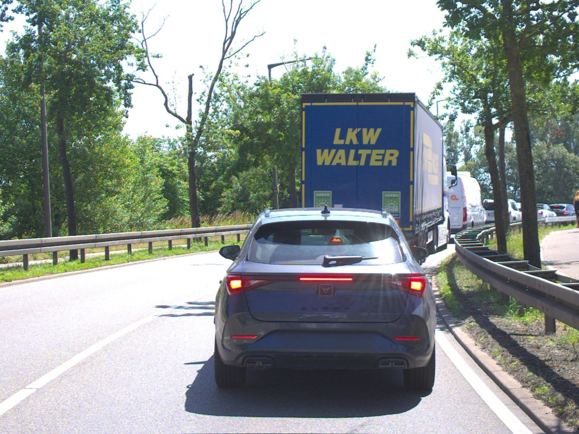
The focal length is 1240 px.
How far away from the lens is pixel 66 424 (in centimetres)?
834

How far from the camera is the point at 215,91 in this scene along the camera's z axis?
42.7 m

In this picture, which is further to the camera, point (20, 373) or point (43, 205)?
point (43, 205)

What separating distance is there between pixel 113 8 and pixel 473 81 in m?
9.34

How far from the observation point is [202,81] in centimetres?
4376

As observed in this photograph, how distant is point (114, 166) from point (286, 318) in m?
36.3

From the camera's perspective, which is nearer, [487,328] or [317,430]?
[317,430]

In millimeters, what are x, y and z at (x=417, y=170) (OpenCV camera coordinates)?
(2834, -1033, 27609)

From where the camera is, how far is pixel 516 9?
19216 mm

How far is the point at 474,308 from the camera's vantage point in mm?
16076

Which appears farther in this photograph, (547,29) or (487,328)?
(547,29)

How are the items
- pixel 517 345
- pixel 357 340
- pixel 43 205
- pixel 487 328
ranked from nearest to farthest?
pixel 357 340
pixel 517 345
pixel 487 328
pixel 43 205

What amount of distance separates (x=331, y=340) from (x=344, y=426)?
75cm

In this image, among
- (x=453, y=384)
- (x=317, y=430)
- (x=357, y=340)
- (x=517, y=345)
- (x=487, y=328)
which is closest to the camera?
(x=317, y=430)

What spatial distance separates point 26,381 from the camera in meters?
10.3

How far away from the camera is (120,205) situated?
48059 mm

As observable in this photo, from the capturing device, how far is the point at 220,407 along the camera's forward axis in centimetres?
916

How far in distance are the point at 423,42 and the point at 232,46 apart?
1563 centimetres

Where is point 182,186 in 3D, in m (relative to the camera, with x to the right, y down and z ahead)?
(-5.51, -1.54, 63.72)

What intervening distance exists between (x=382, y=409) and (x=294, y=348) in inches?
40.3

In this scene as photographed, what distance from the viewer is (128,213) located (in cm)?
4729

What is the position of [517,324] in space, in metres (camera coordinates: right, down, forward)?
(2.52, 1.18, 13.79)

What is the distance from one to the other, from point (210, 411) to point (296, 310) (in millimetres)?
946
